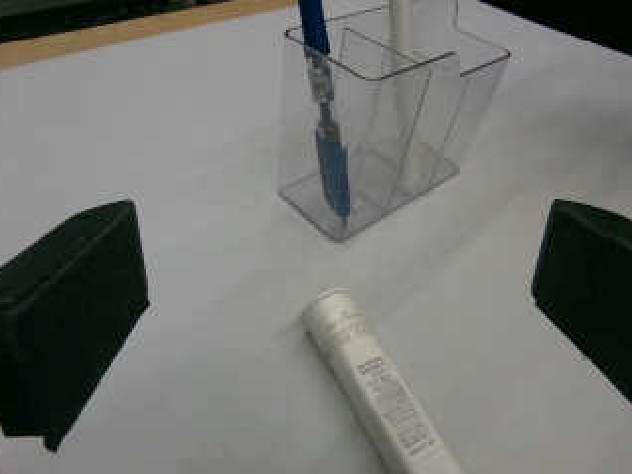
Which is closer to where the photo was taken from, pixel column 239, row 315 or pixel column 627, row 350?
Pixel column 627, row 350 is nearer the lens.
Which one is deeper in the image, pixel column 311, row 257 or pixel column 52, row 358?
Pixel column 311, row 257, I'd say.
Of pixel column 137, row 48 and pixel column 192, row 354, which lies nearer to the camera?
Pixel column 192, row 354, it seems.
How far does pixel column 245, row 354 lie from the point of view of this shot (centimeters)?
Close to 20.1 cm.
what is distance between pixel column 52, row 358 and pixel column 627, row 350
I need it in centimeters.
About 9.1 cm.
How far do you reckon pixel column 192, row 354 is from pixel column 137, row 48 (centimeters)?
The distance is about 32.9 cm.
